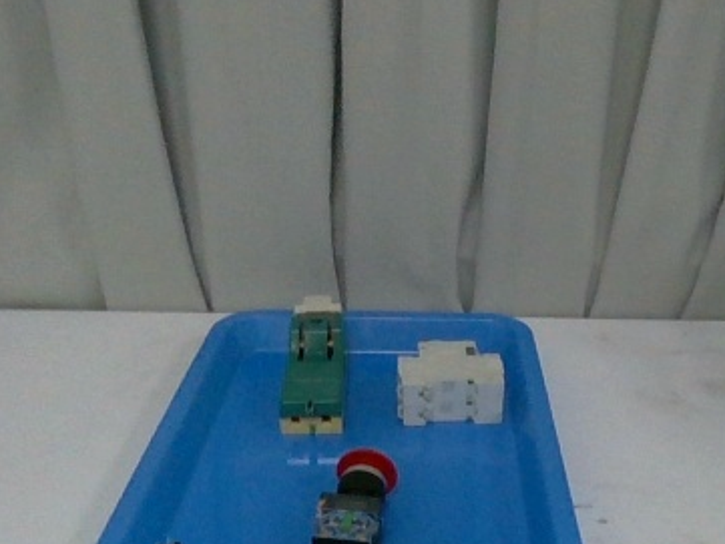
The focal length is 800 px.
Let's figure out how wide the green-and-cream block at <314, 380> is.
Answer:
about 0.04 m
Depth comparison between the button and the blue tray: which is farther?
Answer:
the blue tray
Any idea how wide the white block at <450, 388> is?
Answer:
about 0.08 m
